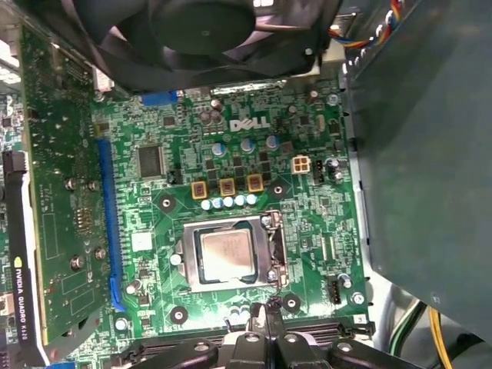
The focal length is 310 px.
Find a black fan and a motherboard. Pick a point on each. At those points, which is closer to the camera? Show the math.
Black fan: at (250, 49), depth: about 14.5 cm
Motherboard: at (214, 192), depth: about 20.3 cm
Depths: 14.5 < 20.3
Answer: black fan
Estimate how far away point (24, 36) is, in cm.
14.1
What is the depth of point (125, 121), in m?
0.208
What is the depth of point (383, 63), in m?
0.157
